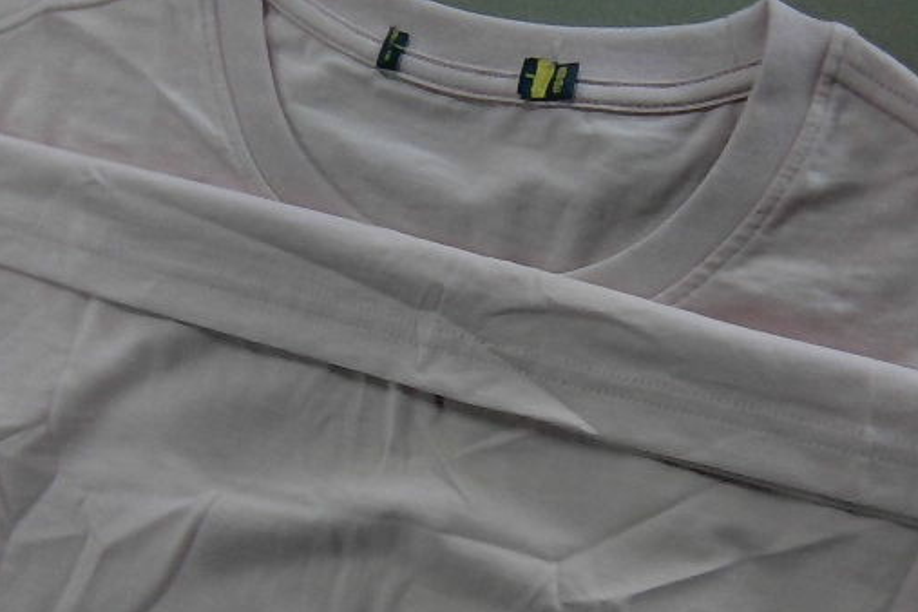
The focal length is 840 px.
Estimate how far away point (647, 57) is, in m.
0.24
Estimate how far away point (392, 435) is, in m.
0.26
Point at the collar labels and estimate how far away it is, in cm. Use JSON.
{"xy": [547, 78], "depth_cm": 24.8}
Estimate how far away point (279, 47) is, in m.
0.27
